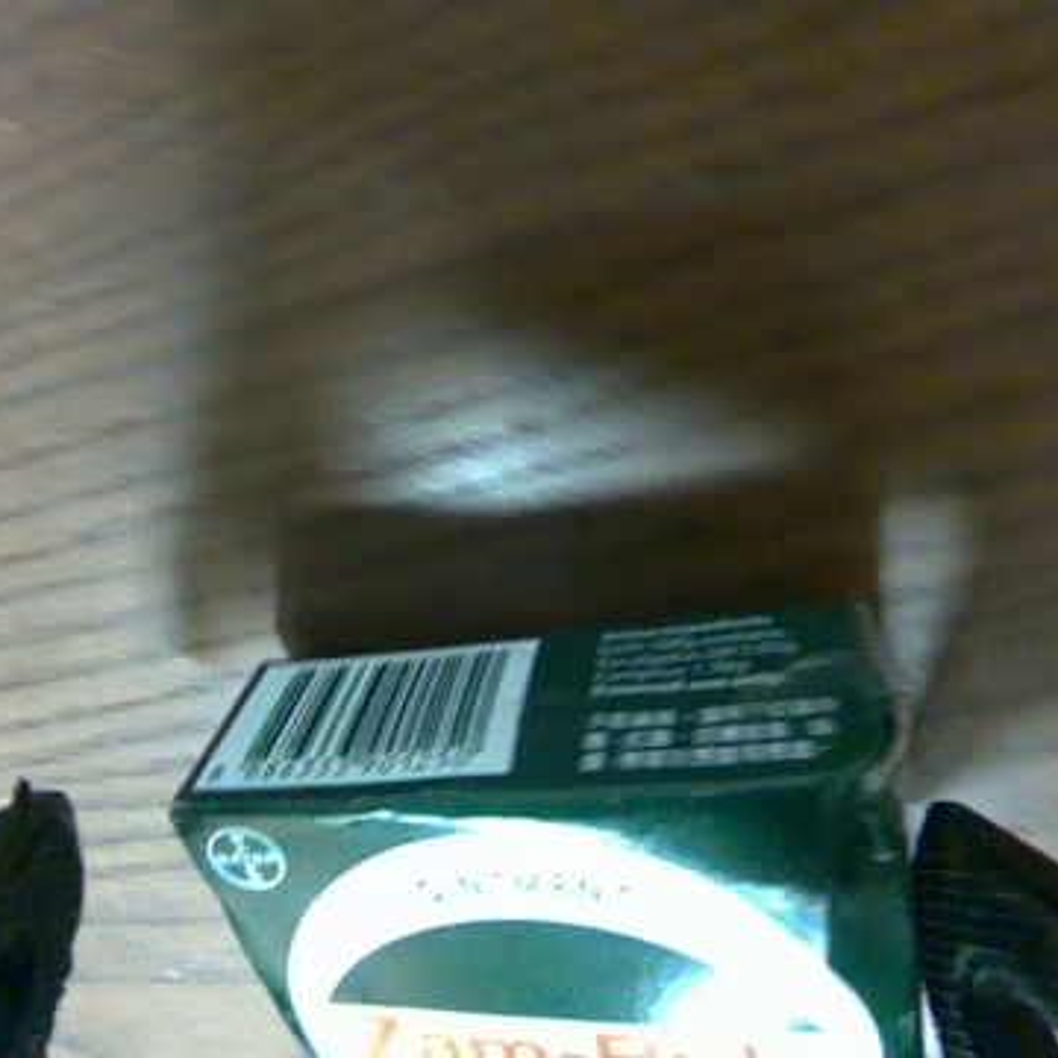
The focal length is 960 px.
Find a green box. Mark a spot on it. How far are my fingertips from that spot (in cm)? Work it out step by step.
Where the fingertips would meet: at (491, 874), depth ≈ 9.5 cm
Green box: at (545, 841), depth ≈ 7.6 cm
Forward = object depth − fingertip depth = 7.6 − 9.5 = -1.9 cm
Right of the fingertips ≈ 0.4 cm
Down from the fingertips ≈ -0.9 cm
Total distance = √(forward² + right² + down²) = √((-1.9)² + 0.4² + (-0.9)²) = 2.1 cm
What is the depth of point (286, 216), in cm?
8.5
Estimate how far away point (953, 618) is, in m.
0.09
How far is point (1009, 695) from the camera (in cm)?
9.3
